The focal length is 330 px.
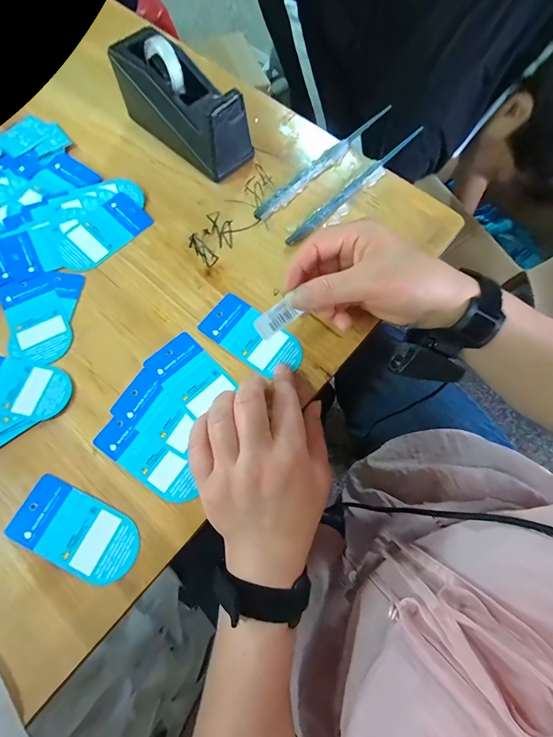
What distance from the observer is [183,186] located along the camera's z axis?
13.97 inches

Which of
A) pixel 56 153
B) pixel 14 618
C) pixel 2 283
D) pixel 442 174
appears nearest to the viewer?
pixel 14 618

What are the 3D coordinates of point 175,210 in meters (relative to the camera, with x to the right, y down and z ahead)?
(-0.105, -0.164, 0.344)

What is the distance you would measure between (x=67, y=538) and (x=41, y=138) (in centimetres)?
41.6

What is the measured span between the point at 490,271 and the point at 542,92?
454 mm

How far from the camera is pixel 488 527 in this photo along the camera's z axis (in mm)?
258

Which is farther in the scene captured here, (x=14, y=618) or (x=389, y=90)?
(x=389, y=90)

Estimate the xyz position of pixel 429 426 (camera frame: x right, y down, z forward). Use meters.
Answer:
(0.228, 0.087, 0.495)

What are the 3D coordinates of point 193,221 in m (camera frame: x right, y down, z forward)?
(-0.085, -0.151, 0.340)

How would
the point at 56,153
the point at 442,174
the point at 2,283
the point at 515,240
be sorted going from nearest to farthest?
the point at 2,283 → the point at 56,153 → the point at 515,240 → the point at 442,174

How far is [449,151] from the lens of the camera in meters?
0.587

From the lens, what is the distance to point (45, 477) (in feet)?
0.836

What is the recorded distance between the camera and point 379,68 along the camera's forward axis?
0.587 metres

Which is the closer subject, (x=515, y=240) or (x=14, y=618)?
(x=14, y=618)

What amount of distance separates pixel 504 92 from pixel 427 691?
28.54 inches

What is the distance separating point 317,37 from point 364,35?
3.72 inches

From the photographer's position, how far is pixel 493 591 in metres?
0.211

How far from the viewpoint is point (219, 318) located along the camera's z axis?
0.302 metres

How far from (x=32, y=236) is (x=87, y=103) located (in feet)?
0.699

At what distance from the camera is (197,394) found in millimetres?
278

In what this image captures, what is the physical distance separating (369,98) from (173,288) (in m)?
0.610

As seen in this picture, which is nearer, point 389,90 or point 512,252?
point 389,90

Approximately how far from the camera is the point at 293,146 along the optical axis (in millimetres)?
386
